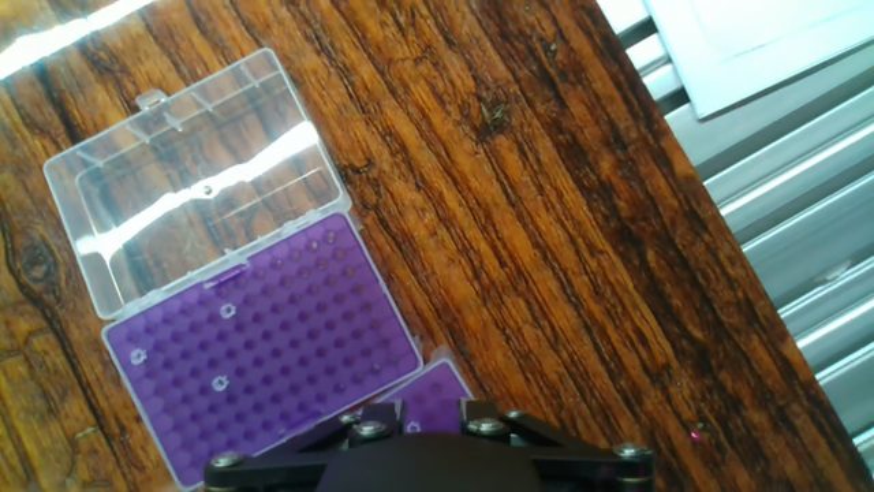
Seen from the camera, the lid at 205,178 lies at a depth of 320 mm.
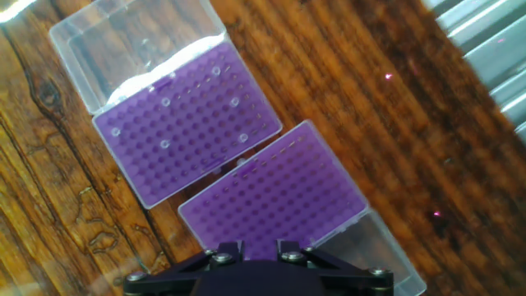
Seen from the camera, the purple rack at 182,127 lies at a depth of 283 mm.
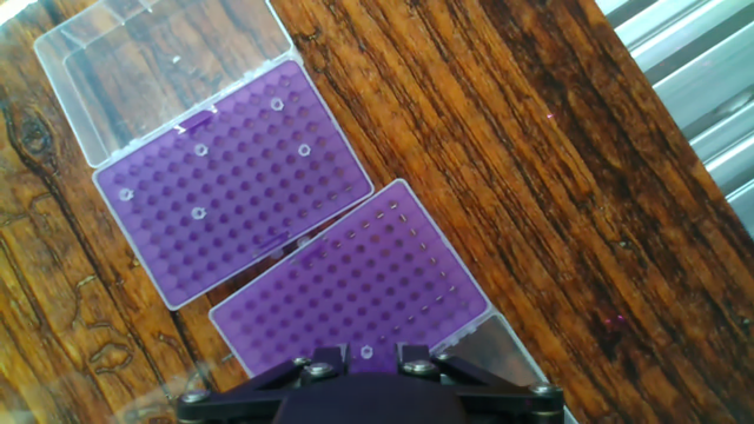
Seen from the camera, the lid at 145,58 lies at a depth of 315 mm.
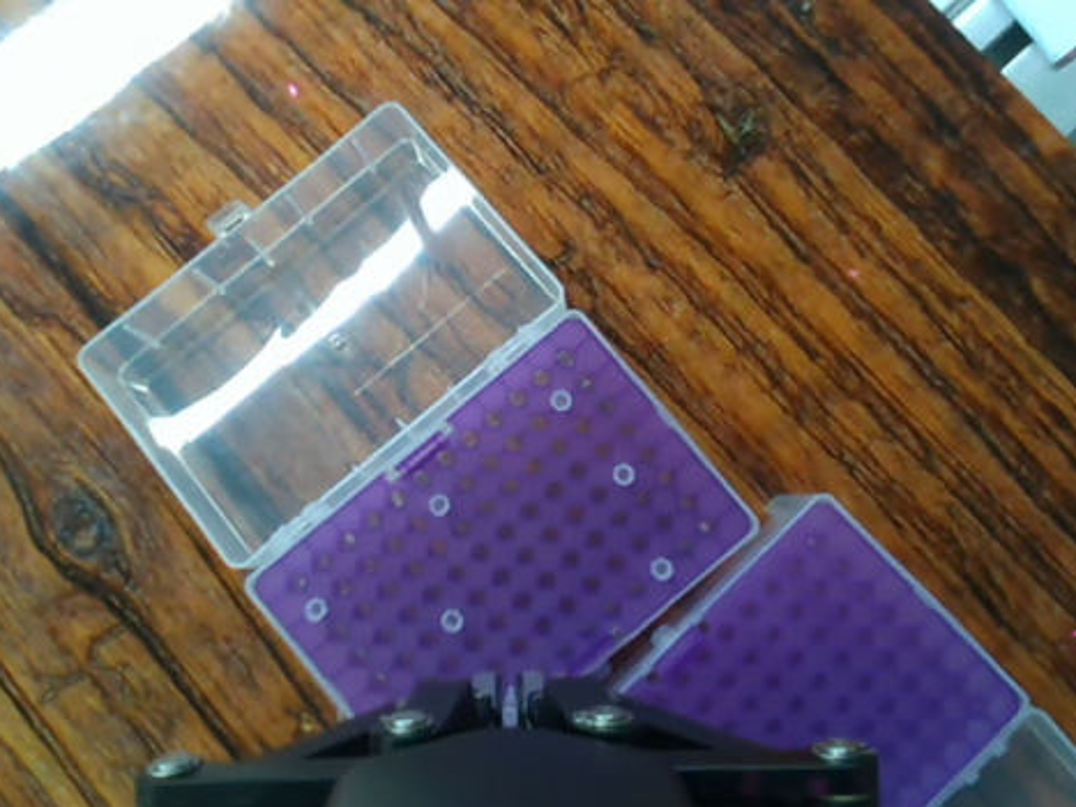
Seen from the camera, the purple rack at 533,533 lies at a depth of 291 mm.
